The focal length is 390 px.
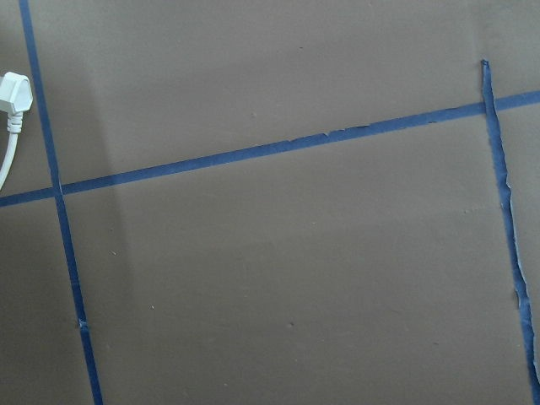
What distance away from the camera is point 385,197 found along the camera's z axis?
339 mm

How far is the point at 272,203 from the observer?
354mm

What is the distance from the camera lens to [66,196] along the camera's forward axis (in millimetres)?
386

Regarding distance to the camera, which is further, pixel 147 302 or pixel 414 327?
pixel 147 302

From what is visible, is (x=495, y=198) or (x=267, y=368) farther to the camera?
(x=267, y=368)

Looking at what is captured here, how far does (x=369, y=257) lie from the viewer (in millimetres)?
343

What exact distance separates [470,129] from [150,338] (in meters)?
0.34

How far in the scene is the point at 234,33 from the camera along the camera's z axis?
1.161ft

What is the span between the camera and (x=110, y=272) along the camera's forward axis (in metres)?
0.38

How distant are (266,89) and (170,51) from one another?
0.10 metres

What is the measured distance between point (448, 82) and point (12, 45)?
0.41 metres

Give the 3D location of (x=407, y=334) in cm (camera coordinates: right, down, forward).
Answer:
(11.9, 11.2, 34.0)

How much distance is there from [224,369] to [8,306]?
0.23 metres

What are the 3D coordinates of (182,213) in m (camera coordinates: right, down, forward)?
(-0.082, 0.009, 0.368)

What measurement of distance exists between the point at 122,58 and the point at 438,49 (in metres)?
0.28

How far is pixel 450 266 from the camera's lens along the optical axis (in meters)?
0.33

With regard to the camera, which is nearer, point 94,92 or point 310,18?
point 310,18

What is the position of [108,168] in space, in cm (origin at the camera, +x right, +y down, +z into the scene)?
(-15.6, -3.5, 37.8)

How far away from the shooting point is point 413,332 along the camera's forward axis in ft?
1.11

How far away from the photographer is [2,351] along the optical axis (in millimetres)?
404

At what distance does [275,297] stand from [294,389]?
0.09 m
